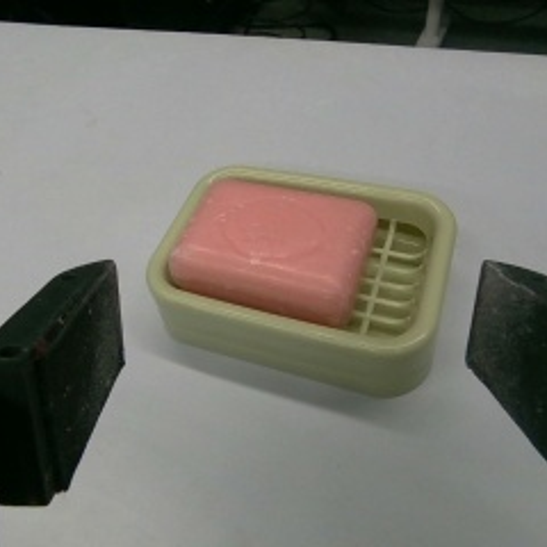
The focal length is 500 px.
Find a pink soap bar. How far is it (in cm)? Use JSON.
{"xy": [270, 254], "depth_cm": 19.5}
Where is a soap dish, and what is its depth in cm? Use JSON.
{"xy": [370, 358], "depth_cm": 18.1}
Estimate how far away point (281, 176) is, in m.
0.24
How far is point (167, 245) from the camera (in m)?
0.22
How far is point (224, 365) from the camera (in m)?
0.22
